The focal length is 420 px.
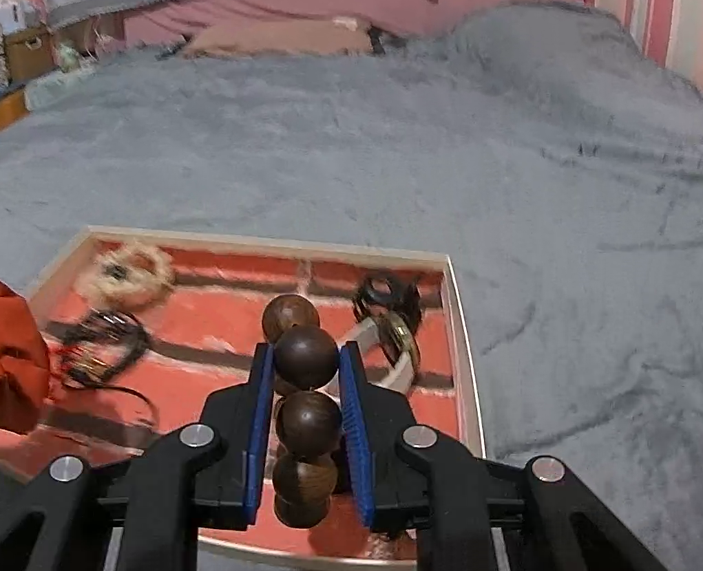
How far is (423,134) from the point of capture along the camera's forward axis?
0.662 m

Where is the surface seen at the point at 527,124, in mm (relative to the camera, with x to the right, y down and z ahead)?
(342, -294, 719)

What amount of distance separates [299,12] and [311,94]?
0.893m

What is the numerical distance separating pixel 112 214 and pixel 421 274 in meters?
0.349

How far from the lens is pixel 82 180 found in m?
0.498

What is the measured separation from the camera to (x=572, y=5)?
1.223 meters

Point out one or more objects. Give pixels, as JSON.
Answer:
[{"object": "wooden bead bracelet", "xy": [306, 412]}]

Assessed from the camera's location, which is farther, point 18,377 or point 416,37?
point 416,37

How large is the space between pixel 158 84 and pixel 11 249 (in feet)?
2.371

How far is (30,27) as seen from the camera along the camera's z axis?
52.25 inches

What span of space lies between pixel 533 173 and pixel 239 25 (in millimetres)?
1345

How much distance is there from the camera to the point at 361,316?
0.310 meters

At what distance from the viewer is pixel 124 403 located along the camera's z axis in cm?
24.7

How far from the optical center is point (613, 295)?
0.348 m

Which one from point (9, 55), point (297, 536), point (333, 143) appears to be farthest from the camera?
point (9, 55)

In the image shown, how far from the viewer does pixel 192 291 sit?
13.41 inches

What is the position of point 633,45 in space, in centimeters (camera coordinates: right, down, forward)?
(101.3, -78.6, 105.6)

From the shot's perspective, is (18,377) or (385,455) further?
(18,377)
